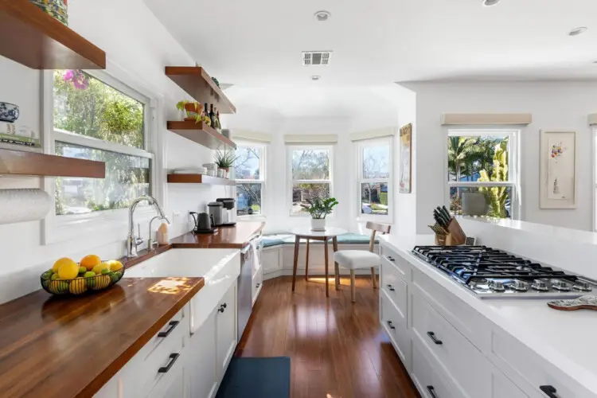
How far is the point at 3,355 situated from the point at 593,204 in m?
5.27

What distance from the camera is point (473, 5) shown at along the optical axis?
2191mm

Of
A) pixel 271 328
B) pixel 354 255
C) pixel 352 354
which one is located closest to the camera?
pixel 352 354

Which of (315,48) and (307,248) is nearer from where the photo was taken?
(315,48)

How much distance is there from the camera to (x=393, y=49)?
288cm

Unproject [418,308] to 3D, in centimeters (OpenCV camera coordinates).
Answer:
(69, 63, 178)

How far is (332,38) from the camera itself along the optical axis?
266cm

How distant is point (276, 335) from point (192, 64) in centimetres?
271

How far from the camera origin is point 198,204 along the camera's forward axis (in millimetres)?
3248

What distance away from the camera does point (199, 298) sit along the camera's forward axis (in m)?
1.44

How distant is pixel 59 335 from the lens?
870 mm

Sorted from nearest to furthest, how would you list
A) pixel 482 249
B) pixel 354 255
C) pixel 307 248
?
pixel 482 249 < pixel 354 255 < pixel 307 248

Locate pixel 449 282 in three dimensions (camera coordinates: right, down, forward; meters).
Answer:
(0.67, 0.37, 1.37)

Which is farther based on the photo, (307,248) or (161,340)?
(307,248)

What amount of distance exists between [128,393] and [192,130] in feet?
6.67

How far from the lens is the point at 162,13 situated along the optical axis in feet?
7.45

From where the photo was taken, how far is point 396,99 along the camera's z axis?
4.29 meters

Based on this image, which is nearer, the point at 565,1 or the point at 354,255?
the point at 565,1

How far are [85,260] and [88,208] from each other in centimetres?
46

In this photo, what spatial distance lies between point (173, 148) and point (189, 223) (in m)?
0.75

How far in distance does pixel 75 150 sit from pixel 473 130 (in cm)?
403

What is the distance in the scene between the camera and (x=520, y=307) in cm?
107

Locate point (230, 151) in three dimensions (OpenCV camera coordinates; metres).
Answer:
(-0.98, -0.68, 4.45)
